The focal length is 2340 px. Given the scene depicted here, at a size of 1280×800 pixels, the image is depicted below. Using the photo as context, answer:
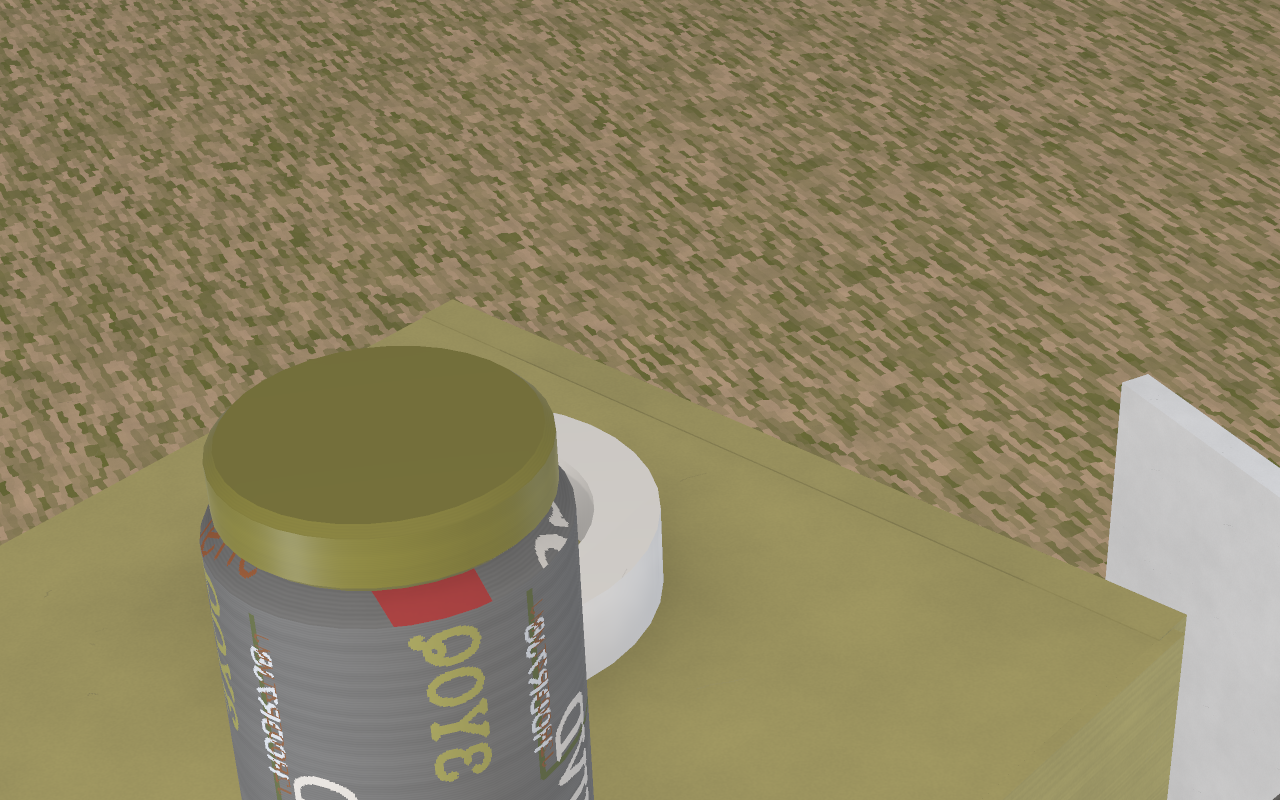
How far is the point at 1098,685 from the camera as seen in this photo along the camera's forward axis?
1.948 feet

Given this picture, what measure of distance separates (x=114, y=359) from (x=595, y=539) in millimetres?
3128

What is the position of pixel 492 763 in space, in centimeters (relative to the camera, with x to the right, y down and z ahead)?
(-2.9, 7.1, 45.5)

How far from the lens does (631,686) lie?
600mm

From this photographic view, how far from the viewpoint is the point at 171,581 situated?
64.7 centimetres

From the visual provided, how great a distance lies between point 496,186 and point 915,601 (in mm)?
3518

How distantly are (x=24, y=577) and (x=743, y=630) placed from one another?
0.662 ft

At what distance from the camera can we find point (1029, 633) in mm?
613

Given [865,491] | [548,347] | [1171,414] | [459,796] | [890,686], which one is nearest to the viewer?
[459,796]

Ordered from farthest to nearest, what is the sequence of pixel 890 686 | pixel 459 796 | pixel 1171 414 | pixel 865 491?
pixel 1171 414 > pixel 865 491 > pixel 890 686 > pixel 459 796

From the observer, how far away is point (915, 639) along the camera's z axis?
0.613 meters

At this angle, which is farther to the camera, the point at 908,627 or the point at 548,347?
the point at 548,347

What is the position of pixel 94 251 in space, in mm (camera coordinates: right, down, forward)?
(-921, -251, 3948)

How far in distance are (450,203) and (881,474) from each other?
111.2 cm

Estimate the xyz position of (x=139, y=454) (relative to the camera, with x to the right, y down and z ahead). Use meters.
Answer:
(-0.727, 0.079, 3.399)

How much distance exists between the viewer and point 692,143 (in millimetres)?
4224

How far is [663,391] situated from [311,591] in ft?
0.980

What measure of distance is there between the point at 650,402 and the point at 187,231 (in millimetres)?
3385

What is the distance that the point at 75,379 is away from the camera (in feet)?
11.772

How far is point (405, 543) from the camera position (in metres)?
0.425

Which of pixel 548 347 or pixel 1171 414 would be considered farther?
pixel 1171 414

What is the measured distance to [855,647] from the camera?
24.05 inches
